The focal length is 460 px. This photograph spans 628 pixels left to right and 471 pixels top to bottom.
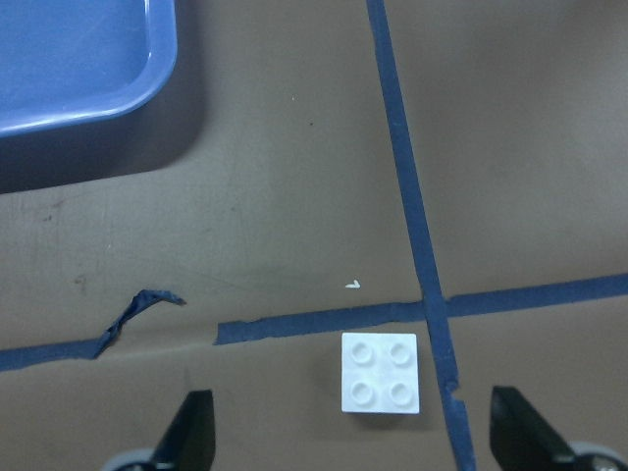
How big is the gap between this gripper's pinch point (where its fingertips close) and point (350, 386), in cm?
2.8

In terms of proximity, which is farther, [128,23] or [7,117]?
[128,23]

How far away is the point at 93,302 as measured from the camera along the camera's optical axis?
0.732ft

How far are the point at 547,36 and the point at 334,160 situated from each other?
143mm

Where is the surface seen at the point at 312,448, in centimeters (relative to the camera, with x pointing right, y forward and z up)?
(-0.2, 19.9, -9.3)

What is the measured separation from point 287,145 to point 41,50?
6.41 inches

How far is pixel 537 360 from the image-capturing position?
8.11 inches

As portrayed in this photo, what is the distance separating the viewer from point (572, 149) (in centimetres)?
23.6

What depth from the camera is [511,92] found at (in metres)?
0.248

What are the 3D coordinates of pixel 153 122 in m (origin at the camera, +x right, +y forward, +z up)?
(-0.089, 0.251, 0.062)

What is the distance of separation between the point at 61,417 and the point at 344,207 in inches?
6.51

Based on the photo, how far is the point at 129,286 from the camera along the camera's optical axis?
225 millimetres

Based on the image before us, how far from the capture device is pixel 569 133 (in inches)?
9.41

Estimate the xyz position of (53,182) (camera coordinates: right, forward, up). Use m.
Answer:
(-0.140, 0.243, 0.029)

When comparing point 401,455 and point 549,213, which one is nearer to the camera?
point 401,455

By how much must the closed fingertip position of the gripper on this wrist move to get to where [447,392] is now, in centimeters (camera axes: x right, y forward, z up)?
(4.7, 4.3, -1.2)

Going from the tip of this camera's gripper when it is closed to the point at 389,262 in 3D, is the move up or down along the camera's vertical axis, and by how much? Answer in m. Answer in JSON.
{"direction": "up", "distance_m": 0.044}

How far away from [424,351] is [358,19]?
19.2 centimetres

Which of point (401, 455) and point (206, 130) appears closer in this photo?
point (401, 455)

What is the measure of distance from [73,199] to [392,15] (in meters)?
0.207

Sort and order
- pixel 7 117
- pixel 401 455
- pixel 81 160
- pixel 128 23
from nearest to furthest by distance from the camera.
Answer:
pixel 401 455, pixel 7 117, pixel 81 160, pixel 128 23

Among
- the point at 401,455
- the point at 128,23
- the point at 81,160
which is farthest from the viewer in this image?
the point at 128,23

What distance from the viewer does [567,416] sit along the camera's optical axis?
198 millimetres

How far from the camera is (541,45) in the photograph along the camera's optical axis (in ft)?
0.840

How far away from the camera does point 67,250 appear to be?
23.2 cm

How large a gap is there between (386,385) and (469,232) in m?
0.088

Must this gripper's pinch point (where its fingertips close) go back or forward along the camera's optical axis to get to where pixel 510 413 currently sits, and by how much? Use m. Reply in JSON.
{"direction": "back", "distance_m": 0.031}
